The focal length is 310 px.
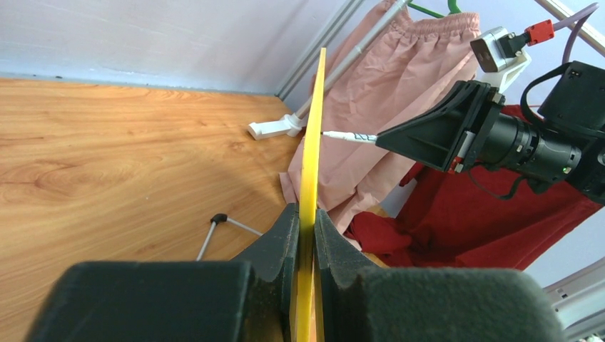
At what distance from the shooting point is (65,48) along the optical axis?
40.3 cm

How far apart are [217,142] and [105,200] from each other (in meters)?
0.240

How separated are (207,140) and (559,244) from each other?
853 mm

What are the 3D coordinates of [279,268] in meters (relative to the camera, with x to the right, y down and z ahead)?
(-0.007, 0.022, 0.073)

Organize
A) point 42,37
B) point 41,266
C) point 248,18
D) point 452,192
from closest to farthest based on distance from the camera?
point 41,266 → point 42,37 → point 248,18 → point 452,192

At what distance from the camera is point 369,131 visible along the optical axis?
589mm

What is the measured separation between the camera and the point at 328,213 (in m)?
0.582

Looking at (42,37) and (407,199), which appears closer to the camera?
(42,37)

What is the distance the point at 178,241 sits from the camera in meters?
0.351

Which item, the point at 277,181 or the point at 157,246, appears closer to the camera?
the point at 157,246

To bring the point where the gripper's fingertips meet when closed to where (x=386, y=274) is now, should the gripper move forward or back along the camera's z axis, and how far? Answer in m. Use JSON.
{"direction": "back", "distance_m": 0.116}

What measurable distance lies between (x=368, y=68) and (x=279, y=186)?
1.000 ft

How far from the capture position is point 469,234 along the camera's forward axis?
61.3 centimetres

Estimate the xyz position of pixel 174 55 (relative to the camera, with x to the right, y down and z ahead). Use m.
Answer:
(-0.238, -0.212, 0.545)

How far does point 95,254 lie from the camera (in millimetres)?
283

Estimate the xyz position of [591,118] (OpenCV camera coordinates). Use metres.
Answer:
(0.277, -0.054, 0.297)

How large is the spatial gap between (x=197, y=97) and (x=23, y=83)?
0.276m

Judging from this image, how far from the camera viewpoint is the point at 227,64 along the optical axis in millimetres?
675

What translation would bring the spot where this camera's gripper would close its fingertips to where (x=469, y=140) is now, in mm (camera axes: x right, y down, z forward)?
(172, -54, 175)

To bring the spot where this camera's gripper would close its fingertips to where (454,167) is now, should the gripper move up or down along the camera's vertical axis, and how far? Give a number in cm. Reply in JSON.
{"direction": "up", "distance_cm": 2.6}

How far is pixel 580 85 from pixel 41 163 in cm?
53.9

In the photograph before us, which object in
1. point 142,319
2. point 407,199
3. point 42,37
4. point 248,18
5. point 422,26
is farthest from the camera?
point 407,199

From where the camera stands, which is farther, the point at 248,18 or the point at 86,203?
the point at 248,18

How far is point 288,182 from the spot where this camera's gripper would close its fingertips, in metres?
0.423

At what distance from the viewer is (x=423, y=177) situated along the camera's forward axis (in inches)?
31.22

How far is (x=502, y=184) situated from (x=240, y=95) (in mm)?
606

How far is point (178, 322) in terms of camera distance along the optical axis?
30 mm
